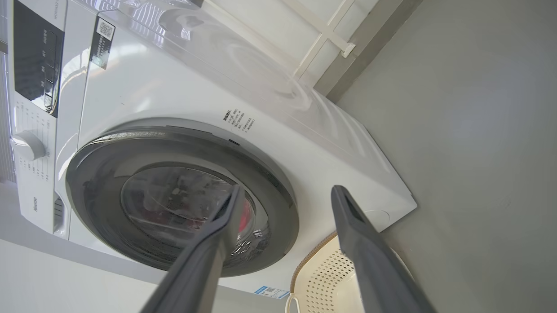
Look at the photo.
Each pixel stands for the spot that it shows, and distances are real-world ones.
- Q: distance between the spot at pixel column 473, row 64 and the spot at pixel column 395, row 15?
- 53.7 cm
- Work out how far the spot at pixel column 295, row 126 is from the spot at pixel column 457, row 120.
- 45.5 cm
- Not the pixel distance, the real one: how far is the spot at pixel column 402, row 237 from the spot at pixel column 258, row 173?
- 41.2 cm
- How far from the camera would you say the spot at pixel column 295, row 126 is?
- 40.6 cm
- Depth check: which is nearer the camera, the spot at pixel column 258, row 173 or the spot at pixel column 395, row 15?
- the spot at pixel column 258, row 173
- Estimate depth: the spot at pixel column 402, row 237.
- 52.7 cm
